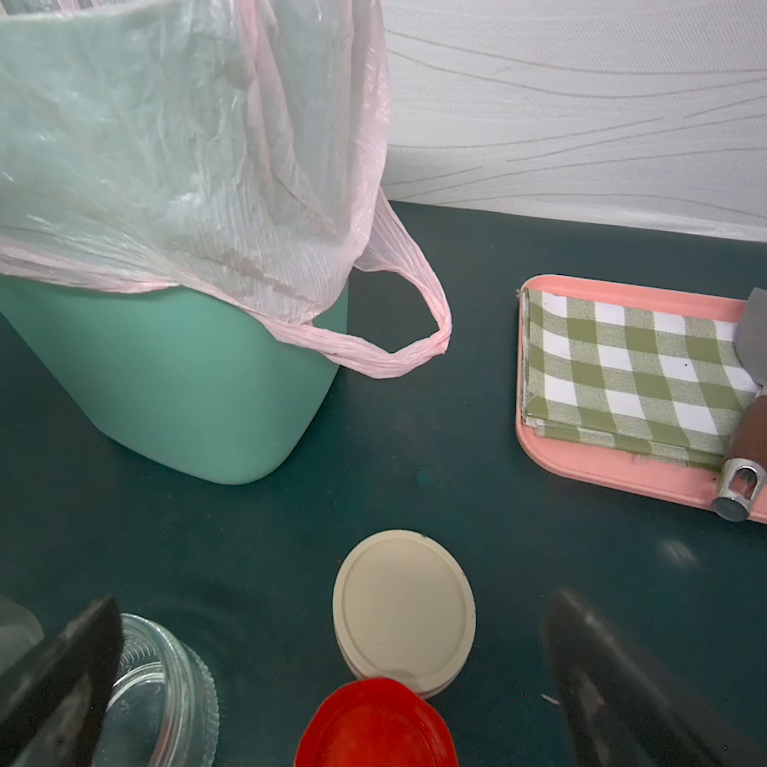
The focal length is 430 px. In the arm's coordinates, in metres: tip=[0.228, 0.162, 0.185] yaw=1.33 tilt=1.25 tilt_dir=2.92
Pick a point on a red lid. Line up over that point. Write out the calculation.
Red lid: pixel (374, 725)
Spot straight below the gripper: (350, 737)
Gap right in the image: about 0.012 m
Gap up in the image: about 0.004 m
Image right, in the arm's axes = (cos(yaw), sin(yaw)) = (cos(1.33), sin(1.33)) = (0.238, 0.971)
Image up, in the arm's axes = (-sin(yaw), cos(yaw)) = (-0.971, 0.238)
Move = gap right * image right + gap up * image up = 0.012 * (0.238, 0.971) + 0.004 * (-0.971, 0.238) = (-0.001, 0.013) m
Target = tip + move = (0.228, 0.162) + (-0.001, 0.013) = (0.227, 0.175) m
Distance to move = sqrt((-0.001)^2 + 0.013^2) = 0.013 m
Lined up before the move (within 0.02 m)? 0.013 < 0.02, so yes
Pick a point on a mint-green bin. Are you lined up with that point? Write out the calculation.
Mint-green bin: pixel (174, 371)
Spot straight below the gripper: (350, 737)
Gap right in the image: about -0.085 m
Gap up in the image: about 0.128 m
Image right, in the arm's axes = (cos(yaw), sin(yaw)) = (cos(1.33), sin(1.33)) = (0.238, 0.971)
Image up, in the arm's axes = (-sin(yaw), cos(yaw)) = (-0.971, 0.238)
Move = gap right * image right + gap up * image up = -0.085 * (0.238, 0.971) + 0.128 * (-0.971, 0.238) = (-0.145, -0.052) m
Target = tip + move = (0.228, 0.162) + (-0.145, -0.052) = (0.083, 0.110) m
Distance to move = sqrt((-0.145)^2 + (-0.052)^2) = 0.154 m
Lined up (within 0.02 m)? 0.154 >= 0.02, so no
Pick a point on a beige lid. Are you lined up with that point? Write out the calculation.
Beige lid: pixel (404, 603)
Spot straight below the gripper: (350, 737)
Gap right in the image: about 0.033 m
Gap up in the image: about 0.058 m
Image right, in the arm's axes = (cos(yaw), sin(yaw)) = (cos(1.33), sin(1.33)) = (0.238, 0.971)
Image up, in the arm's axes = (-sin(yaw), cos(yaw)) = (-0.971, 0.238)
Move = gap right * image right + gap up * image up = 0.033 * (0.238, 0.971) + 0.058 * (-0.971, 0.238) = (-0.048, 0.046) m
Target = tip + move = (0.228, 0.162) + (-0.048, 0.046) = (0.180, 0.208) m
Distance to move = sqrt((-0.048)^2 + 0.046^2) = 0.066 m
Lined up (within 0.02 m)? 0.066 >= 0.02, so no
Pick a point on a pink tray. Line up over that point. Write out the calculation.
Pink tray: pixel (596, 464)
Spot straight below the gripper: (350, 737)
Gap right in the image: about 0.181 m
Gap up in the image: about 0.147 m
Image right, in the arm's axes = (cos(yaw), sin(yaw)) = (cos(1.33), sin(1.33)) = (0.238, 0.971)
Image up, in the arm's axes = (-sin(yaw), cos(yaw)) = (-0.971, 0.238)
Move = gap right * image right + gap up * image up = 0.181 * (0.238, 0.971) + 0.147 * (-0.971, 0.238) = (-0.100, 0.211) m
Target = tip + move = (0.228, 0.162) + (-0.100, 0.211) = (0.128, 0.373) m
Distance to move = sqrt((-0.100)^2 + 0.211^2) = 0.233 m
Lined up before the move (within 0.02 m)? 0.233 >= 0.02, so no
